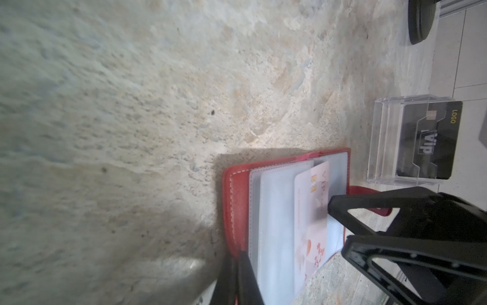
Suppose two grippers wait at opposite side edges of the image. Which one, left or right, has the longer reach to the black credit card at (x=427, y=140)?
left
Which direction should a lid resting on the black credit card at (x=427, y=140) be shifted in the image to cover the pale pink credit card at (x=311, y=211) instead, right or left?
left
If the gripper ignored the item closer to the image's bottom edge, which of the black credit card at (x=427, y=140) or the pale pink credit card at (x=311, y=211) would it pick?
the black credit card
Suppose the picture is drawn on a screen starting at its top row. Which shows up first, the black credit card at (x=427, y=140) or the pale pink credit card at (x=311, y=211)?
the black credit card
